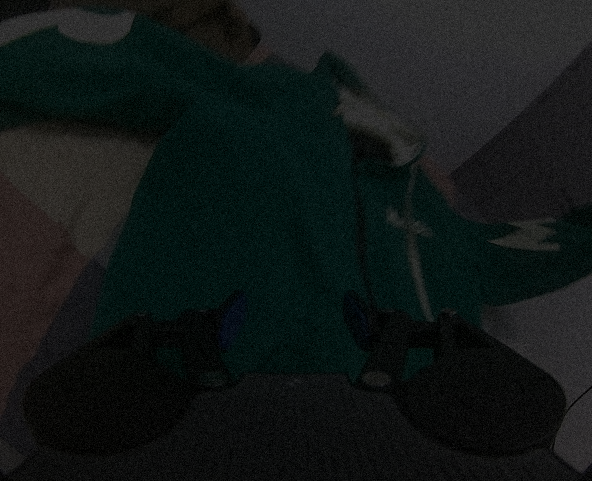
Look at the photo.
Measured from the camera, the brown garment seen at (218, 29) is 0.372 m away.
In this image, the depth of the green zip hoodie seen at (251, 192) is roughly 0.232 m.
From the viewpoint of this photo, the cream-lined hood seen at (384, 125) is 0.482 m away.
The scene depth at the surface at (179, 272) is 0.193 m.
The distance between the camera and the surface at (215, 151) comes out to 0.214 m.
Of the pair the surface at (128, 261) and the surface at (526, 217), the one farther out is the surface at (526, 217).
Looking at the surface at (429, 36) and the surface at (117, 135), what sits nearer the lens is the surface at (117, 135).
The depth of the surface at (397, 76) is 1.305 m.
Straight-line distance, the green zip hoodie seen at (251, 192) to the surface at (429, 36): 1.566 m.
